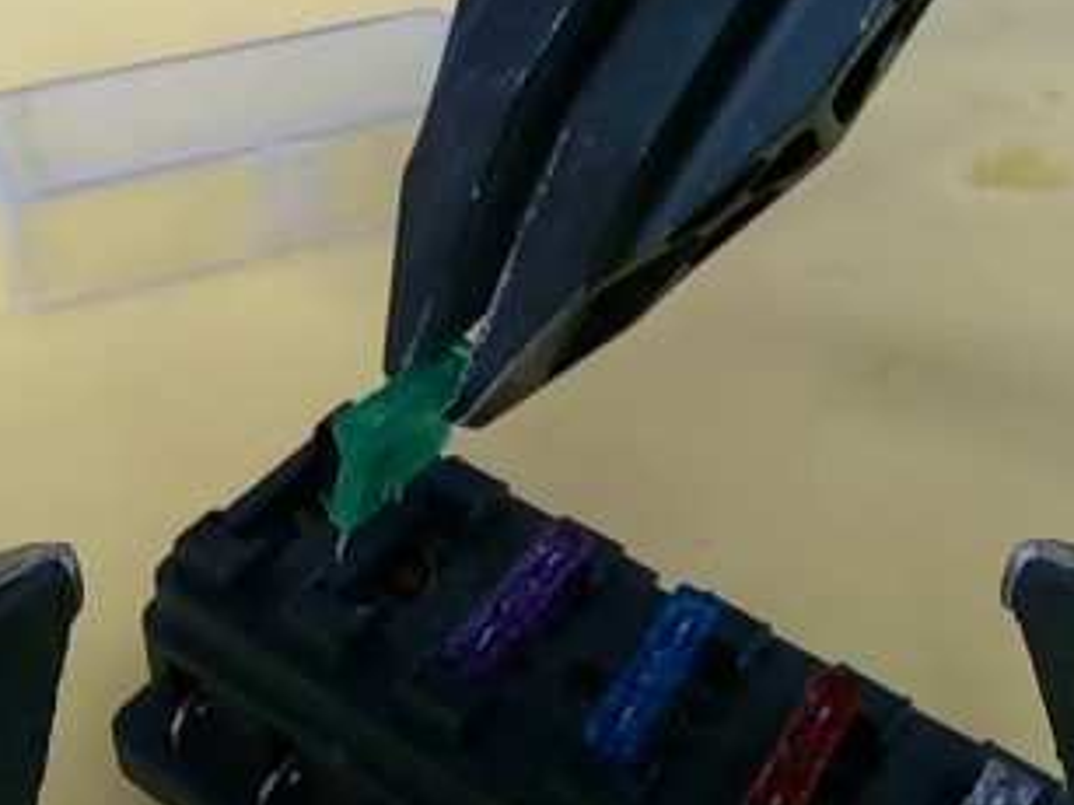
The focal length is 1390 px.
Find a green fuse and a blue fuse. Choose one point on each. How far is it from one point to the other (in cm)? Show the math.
Green fuse: pixel (404, 435), depth ≈ 12.5 cm
Blue fuse: pixel (655, 673), depth ≈ 12.9 cm
Gap in the image plane ≈ 3.2 cm
Depth gap = 12.9 - 12.5 = 0.4 cm
Straight-line distance = √(gap in the image plane² + depth gap²) = √(3.2² + 0.4²) = 3.2 cm
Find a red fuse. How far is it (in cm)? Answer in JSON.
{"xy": [806, 750], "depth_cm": 12.3}
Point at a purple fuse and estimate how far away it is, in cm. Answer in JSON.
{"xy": [516, 600], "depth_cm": 13.6}
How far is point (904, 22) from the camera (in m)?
0.113
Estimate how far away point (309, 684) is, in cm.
13.5
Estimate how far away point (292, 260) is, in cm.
23.2
